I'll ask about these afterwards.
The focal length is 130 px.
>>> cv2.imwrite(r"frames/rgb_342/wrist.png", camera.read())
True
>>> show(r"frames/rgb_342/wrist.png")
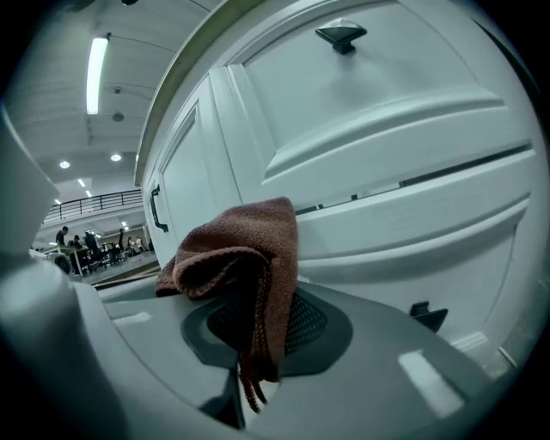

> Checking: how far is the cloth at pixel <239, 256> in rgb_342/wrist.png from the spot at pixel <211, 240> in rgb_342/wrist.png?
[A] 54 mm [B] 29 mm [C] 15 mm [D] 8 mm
B
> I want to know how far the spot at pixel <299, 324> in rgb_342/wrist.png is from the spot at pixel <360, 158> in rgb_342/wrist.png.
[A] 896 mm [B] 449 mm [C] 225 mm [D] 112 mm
D
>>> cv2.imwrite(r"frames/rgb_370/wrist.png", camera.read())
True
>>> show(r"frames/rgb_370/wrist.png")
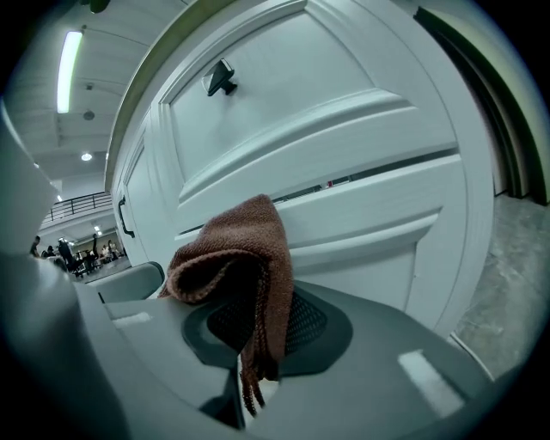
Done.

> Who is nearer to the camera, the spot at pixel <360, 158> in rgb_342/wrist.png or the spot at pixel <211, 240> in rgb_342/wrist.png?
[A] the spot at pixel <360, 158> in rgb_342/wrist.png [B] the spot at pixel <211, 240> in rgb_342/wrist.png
A
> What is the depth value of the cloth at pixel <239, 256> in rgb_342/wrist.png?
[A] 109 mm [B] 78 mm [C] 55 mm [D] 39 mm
B
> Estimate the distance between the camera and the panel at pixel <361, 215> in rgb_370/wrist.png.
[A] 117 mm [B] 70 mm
B
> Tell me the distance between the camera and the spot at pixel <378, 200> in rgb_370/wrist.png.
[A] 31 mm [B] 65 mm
B
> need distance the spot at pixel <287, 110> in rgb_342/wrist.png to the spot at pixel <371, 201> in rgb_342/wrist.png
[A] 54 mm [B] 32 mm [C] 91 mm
C
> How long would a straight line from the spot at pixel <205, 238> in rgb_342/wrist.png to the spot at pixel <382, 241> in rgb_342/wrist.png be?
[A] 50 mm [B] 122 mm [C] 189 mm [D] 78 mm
B
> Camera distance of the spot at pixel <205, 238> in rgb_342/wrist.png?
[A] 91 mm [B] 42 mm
A
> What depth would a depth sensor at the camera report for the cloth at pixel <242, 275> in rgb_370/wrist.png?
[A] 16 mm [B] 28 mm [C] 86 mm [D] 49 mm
C
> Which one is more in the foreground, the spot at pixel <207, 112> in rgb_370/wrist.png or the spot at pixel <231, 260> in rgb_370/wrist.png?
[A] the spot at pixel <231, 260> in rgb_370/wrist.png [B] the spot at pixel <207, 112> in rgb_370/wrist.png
A
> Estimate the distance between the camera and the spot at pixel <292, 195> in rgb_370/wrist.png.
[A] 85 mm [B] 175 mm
A
